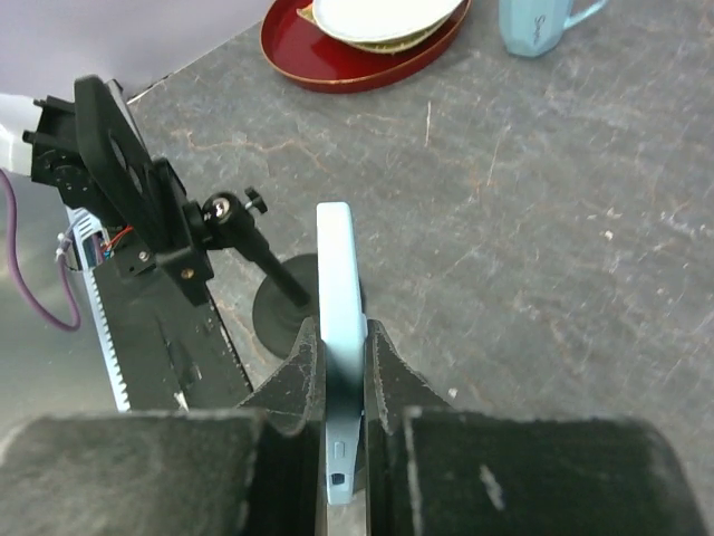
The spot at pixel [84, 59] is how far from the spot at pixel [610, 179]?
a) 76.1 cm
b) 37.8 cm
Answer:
a
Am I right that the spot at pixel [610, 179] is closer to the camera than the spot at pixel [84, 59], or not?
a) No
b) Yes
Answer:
b
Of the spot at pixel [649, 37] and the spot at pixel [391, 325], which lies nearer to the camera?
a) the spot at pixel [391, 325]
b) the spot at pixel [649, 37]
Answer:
a
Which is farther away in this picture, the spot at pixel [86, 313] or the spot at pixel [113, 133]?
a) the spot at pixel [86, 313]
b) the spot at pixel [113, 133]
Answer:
a
